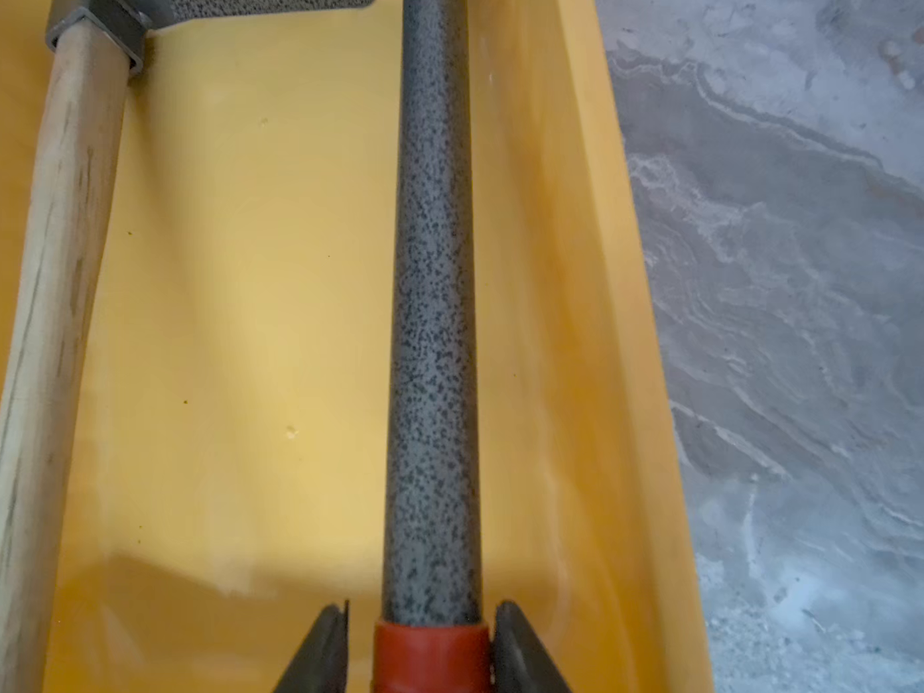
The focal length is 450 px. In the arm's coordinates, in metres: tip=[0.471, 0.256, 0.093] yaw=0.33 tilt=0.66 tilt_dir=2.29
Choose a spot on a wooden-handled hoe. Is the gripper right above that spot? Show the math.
Wooden-handled hoe: pixel (46, 329)
Going straight down, the gripper lands at: (425, 630)
Offset right in the picture: about -0.134 m
Offset up in the picture: about 0.071 m
Picture right, in the arm's axes = (cos(yaw), sin(yaw)) = (cos(0.33), sin(0.33)) = (0.946, 0.324)
Picture up, in the arm's axes = (-sin(yaw), cos(yaw)) = (-0.324, 0.946)
Move = offset right * picture right + offset up * picture up = -0.134 * (0.946, 0.324) + 0.071 * (-0.324, 0.946) = (-0.150, 0.024) m
Goal = tip + move = (0.471, 0.256) + (-0.150, 0.024) = (0.321, 0.280) m
Distance to move = sqrt((-0.150)^2 + 0.024^2) = 0.152 m
Lined up (within 0.02 m)? 0.152 >= 0.02, so no
